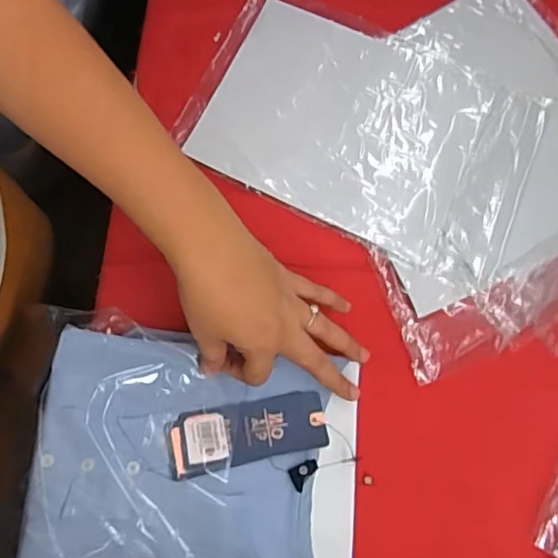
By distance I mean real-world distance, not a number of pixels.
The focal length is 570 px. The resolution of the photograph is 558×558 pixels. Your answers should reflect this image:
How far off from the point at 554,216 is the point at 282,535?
1.243ft

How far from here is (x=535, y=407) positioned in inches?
20.75

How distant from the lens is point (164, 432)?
476mm

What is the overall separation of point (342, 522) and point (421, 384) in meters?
0.133

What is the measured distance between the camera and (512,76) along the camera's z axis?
0.582m

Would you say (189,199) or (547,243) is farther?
(547,243)

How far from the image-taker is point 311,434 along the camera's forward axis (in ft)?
1.631

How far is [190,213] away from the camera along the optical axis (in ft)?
1.247

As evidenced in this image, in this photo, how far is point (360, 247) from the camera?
1.779 feet

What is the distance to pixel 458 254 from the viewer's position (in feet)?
1.789

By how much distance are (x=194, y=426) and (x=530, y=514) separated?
0.950ft

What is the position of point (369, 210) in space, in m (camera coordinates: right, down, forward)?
(0.085, -0.069, 0.547)

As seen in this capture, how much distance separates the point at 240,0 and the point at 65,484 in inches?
19.34

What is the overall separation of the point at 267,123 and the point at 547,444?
0.386 m

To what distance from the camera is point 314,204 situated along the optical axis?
544 millimetres

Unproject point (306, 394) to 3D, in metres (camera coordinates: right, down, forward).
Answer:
(0.022, 0.095, 0.510)

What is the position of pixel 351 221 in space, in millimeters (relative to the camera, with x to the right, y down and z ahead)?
(68, -58, 543)

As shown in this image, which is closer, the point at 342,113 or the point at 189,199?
the point at 189,199

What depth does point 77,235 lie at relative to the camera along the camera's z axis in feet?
3.258

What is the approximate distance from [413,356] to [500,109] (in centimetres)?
26.6
